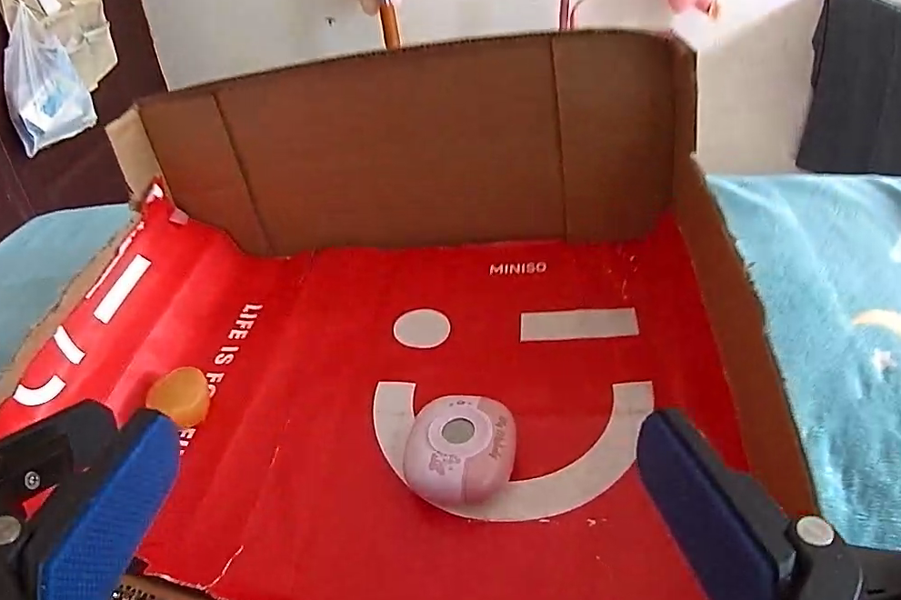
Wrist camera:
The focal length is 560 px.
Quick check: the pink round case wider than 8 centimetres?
no
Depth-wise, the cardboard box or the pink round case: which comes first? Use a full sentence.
Comparing the cardboard box with the pink round case, the nearer to the camera is the pink round case.
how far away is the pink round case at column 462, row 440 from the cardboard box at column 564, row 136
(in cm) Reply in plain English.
Straight-line distance, the cardboard box at column 564, row 136 to the pink round case at column 462, row 440: 18.4 centimetres.
